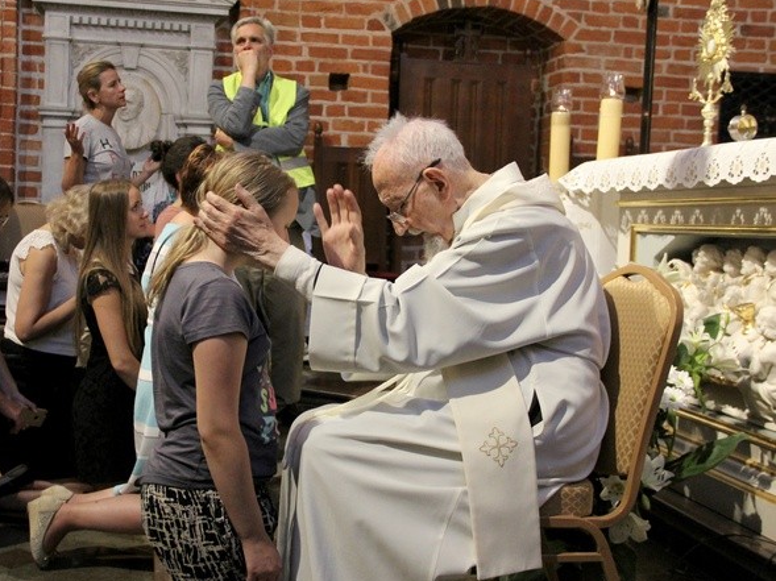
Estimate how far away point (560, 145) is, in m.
4.254
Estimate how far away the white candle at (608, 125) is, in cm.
410.9
